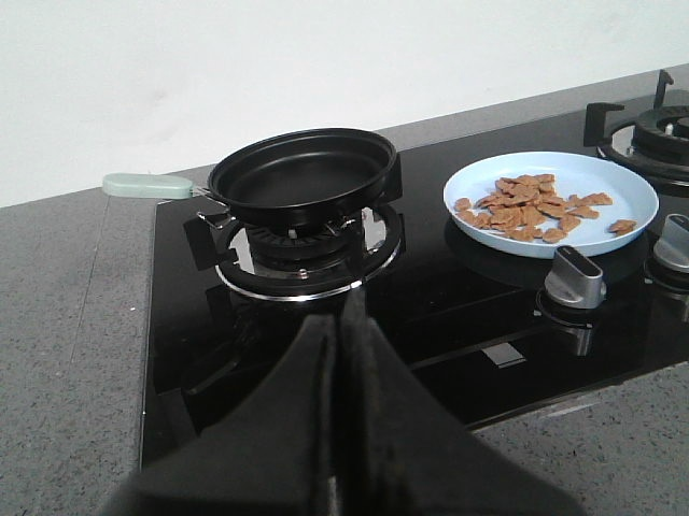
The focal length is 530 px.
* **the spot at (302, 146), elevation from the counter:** 7.8cm
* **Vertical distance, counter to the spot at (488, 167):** 2.2cm
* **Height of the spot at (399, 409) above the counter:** 20.7cm
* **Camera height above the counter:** 27.1cm
